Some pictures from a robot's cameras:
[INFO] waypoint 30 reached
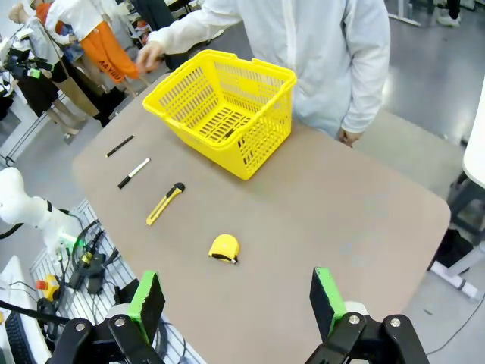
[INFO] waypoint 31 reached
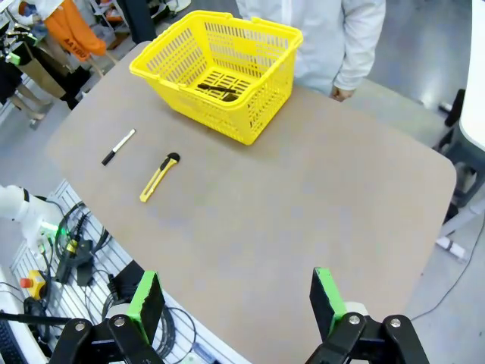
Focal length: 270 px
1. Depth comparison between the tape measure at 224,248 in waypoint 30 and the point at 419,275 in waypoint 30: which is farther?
The tape measure at 224,248 in waypoint 30.
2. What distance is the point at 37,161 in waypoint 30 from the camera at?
2.91m.
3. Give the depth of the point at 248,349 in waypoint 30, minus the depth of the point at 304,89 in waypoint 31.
-0.20m.
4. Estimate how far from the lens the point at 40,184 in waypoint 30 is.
2.59m.
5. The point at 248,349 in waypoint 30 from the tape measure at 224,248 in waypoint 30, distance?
0.22m.
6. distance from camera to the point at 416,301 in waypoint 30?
1.14m.
